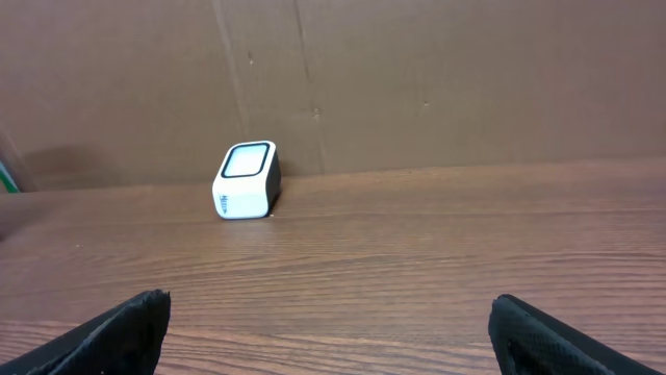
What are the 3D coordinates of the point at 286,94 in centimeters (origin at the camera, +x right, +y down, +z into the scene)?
(-7.7, -16.4, 60.1)

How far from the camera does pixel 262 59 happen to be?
58.2cm

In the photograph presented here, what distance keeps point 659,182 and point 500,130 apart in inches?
8.40

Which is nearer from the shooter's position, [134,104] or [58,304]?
[58,304]

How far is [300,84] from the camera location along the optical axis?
1.932 feet

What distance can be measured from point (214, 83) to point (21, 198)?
0.587 metres

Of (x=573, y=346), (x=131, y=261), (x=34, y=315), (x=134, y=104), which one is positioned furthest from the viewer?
(x=134, y=104)

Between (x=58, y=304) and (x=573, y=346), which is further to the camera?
(x=58, y=304)

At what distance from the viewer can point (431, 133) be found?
0.581 metres

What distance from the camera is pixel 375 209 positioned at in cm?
50.3

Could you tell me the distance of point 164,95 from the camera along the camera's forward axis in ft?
2.138

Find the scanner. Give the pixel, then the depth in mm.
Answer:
[246, 179], 521 mm

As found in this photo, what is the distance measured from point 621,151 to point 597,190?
13.2cm

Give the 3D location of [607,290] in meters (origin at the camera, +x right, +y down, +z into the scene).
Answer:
(0.257, 0.096, 0.310)

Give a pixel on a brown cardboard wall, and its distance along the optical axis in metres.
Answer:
(437,84), 0.543 metres

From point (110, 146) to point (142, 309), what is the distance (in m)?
0.790

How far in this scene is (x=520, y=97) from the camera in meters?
0.526

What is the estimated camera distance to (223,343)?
1.050 feet

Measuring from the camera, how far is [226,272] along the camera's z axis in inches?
16.50
